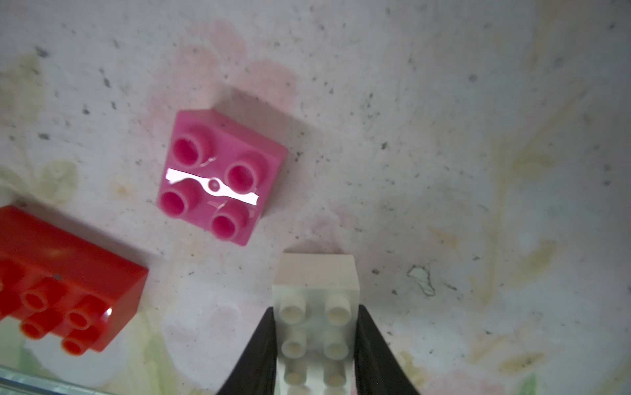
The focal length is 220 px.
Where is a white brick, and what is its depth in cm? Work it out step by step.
Pixel: (317, 284)
Endpoints: (275, 324), (356, 324)
Size in the image = 356 − 275 = 81 px
True size ≈ 3.0 cm
Depth = focal length × true size / size in the image = 220 × 3.0 / 81 = 8.1 cm
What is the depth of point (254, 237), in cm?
9.6
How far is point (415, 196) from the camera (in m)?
0.087
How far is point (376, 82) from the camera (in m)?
0.075
